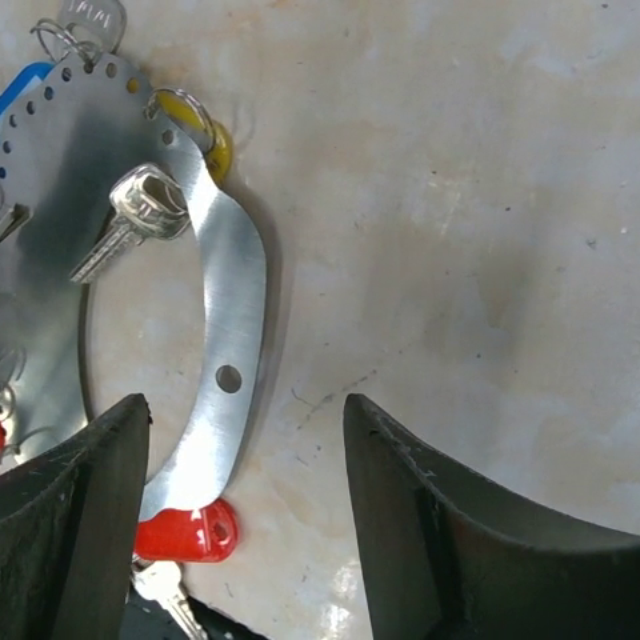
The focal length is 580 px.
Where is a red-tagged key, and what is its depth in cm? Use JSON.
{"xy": [184, 536], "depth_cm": 20.2}
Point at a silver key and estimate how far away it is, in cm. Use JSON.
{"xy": [146, 196], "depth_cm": 17.7}
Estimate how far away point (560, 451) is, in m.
0.149
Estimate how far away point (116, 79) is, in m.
0.175
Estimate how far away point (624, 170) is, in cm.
13.1
